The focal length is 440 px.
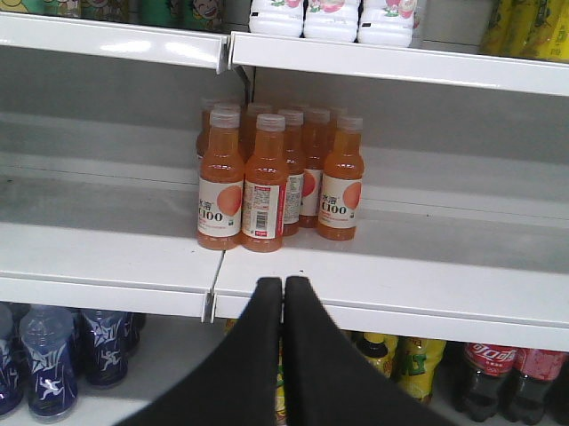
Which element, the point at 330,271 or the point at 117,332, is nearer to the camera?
the point at 330,271

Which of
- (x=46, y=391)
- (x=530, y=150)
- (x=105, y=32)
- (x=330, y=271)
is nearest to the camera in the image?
(x=105, y=32)

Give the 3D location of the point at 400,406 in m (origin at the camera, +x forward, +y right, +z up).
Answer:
(0.063, 0.017, -0.030)

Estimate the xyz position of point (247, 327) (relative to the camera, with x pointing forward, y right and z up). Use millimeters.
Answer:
(88, -7, -26)

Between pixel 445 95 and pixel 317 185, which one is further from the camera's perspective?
pixel 445 95

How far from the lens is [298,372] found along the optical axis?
7.7 cm

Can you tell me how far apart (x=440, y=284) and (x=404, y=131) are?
324 millimetres

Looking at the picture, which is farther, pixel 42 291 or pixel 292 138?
pixel 292 138

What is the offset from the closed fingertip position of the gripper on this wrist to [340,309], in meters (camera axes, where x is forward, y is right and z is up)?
(0.420, 0.072, -0.106)

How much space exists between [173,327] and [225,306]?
44.6 centimetres

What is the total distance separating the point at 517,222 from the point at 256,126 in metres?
0.582

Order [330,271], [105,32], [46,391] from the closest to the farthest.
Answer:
1. [105,32]
2. [330,271]
3. [46,391]

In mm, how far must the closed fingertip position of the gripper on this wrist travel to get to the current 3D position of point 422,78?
374

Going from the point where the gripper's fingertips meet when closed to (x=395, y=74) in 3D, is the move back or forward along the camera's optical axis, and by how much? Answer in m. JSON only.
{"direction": "forward", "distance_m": 0.314}

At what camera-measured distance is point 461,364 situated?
0.775 meters

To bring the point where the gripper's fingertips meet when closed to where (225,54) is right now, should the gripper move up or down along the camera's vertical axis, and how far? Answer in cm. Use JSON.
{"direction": "up", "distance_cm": 17.5}

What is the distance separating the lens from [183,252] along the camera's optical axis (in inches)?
24.72

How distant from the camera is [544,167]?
83.9cm

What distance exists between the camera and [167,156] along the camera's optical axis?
84.5cm

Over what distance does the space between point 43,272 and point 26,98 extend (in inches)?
16.52

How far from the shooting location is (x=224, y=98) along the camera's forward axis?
80.6 cm

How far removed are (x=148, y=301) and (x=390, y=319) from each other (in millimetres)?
299

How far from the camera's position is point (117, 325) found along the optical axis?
2.461 ft

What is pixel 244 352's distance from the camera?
7.9 cm

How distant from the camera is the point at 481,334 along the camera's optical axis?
1.801 feet

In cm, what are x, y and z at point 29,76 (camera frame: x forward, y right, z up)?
(79.8, -45.5, 22.1)

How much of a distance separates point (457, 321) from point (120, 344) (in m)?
0.552
